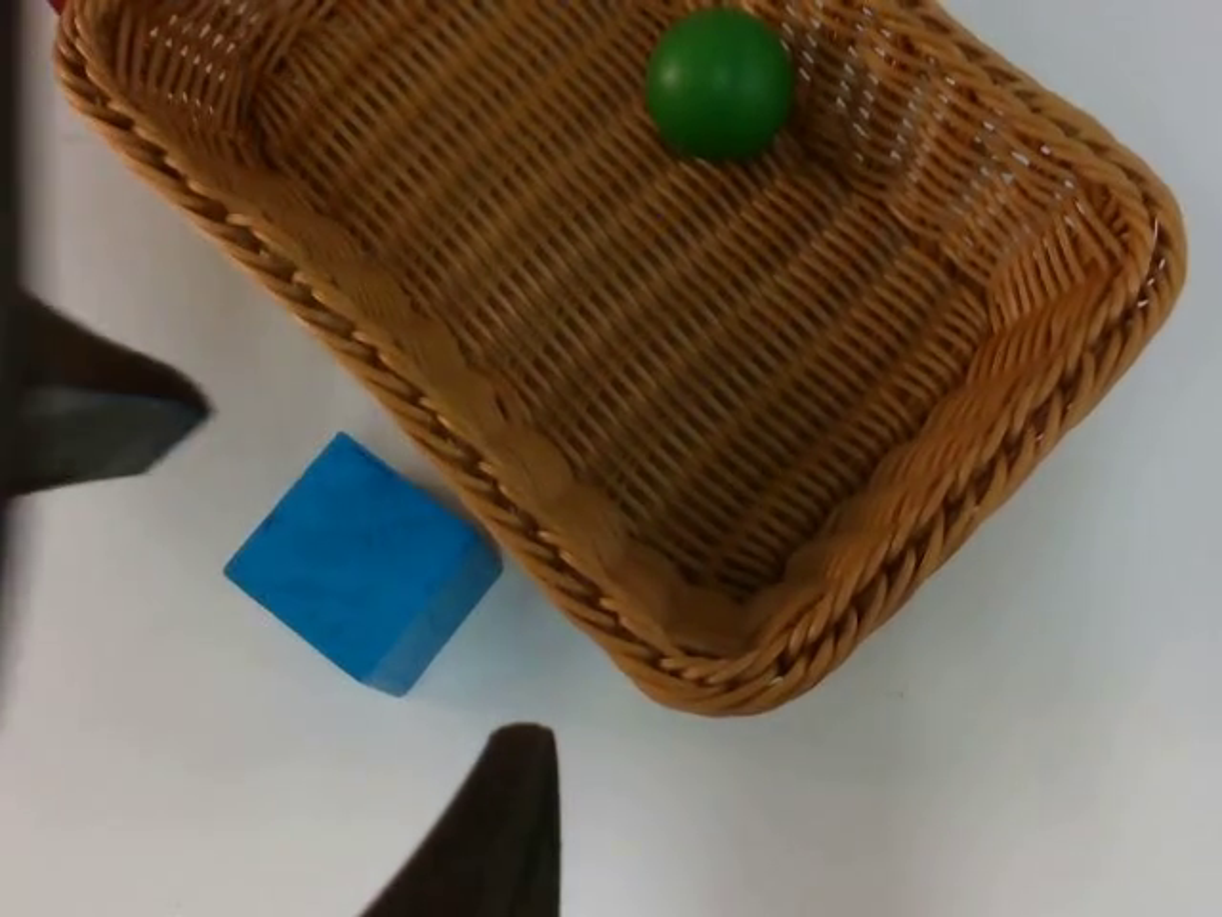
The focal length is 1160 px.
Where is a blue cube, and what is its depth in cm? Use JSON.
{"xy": [365, 558], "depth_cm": 30.6}
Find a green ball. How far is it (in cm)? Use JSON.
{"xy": [720, 81], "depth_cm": 34.1}
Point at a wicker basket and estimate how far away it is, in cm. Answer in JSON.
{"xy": [575, 554], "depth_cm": 28.9}
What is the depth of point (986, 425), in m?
0.296
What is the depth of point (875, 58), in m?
0.337
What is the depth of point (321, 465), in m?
0.314
